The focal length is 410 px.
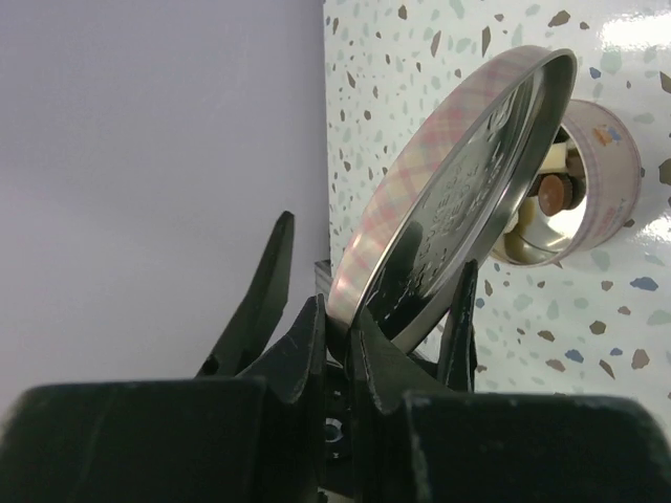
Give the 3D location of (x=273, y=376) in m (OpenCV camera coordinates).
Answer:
(-0.014, 0.023, 0.080)

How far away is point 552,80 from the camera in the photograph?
0.495 ft

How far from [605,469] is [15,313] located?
0.813 metres

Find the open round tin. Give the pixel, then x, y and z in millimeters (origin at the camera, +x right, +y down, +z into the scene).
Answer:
(592, 169), at (173, -61, 283)

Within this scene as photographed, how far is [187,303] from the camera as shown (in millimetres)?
778

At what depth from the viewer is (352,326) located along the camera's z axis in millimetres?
115

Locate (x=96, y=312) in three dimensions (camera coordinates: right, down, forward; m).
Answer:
(-0.423, 0.094, 0.700)

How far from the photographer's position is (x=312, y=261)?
2.910ft

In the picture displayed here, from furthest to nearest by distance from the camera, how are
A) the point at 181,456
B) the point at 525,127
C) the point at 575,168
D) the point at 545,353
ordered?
the point at 545,353, the point at 575,168, the point at 525,127, the point at 181,456

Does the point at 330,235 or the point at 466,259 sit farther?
the point at 330,235

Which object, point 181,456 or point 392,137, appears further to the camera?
point 392,137

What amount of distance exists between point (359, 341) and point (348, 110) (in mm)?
610

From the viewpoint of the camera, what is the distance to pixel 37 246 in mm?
621

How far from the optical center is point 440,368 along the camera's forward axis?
194mm

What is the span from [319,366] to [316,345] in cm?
1.1

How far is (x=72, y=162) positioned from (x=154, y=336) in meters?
0.335

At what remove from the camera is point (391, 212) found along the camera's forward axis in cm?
10.4

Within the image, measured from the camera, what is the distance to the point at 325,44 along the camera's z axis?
0.671 m
